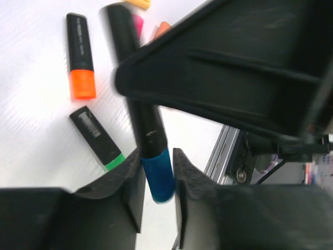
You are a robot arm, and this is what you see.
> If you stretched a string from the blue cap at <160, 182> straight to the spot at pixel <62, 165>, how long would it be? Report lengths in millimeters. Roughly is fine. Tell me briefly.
roughly 162 mm
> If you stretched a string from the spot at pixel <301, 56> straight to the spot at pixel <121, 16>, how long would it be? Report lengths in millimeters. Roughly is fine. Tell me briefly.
roughly 74 mm
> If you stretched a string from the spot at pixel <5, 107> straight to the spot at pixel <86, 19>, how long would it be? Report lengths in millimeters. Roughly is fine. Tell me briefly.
roughly 140 mm
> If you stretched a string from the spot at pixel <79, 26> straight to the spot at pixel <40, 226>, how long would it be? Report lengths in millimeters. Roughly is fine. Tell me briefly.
roughly 253 mm
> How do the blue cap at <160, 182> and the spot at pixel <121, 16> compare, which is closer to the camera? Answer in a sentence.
The spot at pixel <121, 16> is closer to the camera.
